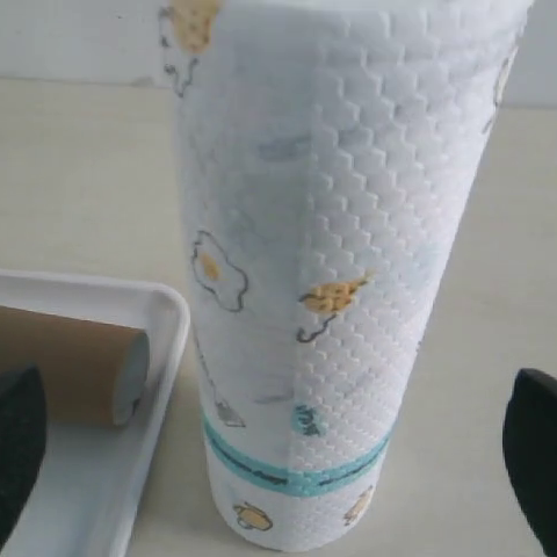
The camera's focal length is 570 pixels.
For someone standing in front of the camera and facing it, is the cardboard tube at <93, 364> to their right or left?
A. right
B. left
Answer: A
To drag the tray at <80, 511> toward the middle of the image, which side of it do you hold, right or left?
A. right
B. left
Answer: A
